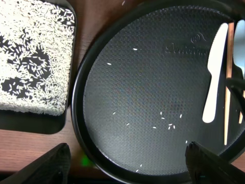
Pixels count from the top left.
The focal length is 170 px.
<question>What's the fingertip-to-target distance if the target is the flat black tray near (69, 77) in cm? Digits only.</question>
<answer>19.1</answer>
